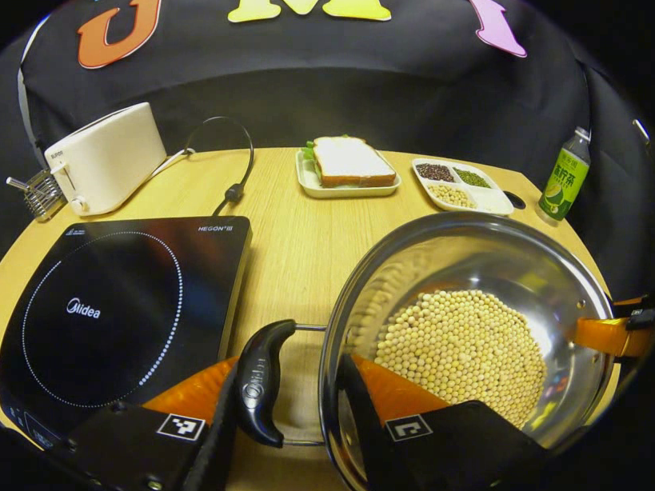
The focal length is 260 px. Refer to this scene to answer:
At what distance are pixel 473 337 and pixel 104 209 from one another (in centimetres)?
51.4

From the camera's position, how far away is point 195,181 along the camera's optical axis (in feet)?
1.22

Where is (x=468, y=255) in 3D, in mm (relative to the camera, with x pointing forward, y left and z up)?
(216, -133, -10)

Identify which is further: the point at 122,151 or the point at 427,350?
the point at 122,151

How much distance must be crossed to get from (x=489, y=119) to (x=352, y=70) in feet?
1.12

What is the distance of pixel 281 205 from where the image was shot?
1.061ft

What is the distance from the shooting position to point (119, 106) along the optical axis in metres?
0.37

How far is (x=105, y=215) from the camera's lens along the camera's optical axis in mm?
295

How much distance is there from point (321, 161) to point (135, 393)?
0.36 meters

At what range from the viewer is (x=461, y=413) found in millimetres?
66

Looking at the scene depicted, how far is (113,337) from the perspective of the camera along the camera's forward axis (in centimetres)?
12.4

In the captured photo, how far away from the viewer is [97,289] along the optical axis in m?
0.15

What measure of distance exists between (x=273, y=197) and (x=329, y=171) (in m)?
0.09

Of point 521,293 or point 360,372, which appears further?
point 521,293

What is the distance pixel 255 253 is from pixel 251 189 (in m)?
0.14

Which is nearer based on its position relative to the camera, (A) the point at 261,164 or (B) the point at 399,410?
(B) the point at 399,410

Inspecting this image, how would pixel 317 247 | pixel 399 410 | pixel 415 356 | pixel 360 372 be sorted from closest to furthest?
pixel 399 410
pixel 360 372
pixel 415 356
pixel 317 247

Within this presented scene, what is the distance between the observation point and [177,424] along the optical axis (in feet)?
0.18

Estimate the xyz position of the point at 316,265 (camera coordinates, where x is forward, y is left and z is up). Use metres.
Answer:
(0.252, 0.011, -0.022)

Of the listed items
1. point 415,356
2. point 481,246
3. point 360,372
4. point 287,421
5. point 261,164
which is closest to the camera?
point 360,372

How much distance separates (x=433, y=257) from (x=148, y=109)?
53.4 cm

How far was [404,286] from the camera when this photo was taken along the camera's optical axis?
208 millimetres

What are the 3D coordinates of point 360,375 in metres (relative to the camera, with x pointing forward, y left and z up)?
(0.112, -0.018, -0.073)
